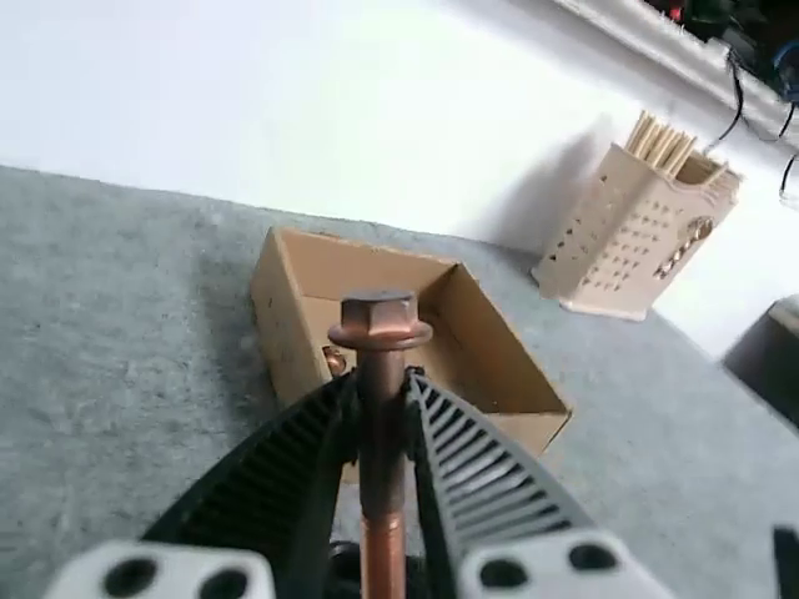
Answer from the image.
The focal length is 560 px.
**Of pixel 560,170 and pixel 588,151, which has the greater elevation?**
pixel 588,151

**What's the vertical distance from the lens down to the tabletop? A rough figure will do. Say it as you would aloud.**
twenty-one centimetres

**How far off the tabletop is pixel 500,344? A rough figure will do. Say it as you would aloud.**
four centimetres

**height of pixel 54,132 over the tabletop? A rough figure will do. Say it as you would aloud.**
three centimetres

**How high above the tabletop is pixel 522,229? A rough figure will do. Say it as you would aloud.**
three centimetres

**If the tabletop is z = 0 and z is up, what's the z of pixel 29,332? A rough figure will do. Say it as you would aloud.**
zero centimetres

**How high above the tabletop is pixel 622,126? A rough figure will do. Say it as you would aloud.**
seventeen centimetres

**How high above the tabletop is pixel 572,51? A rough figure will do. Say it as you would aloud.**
twenty-one centimetres

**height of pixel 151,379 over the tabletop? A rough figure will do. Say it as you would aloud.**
zero centimetres

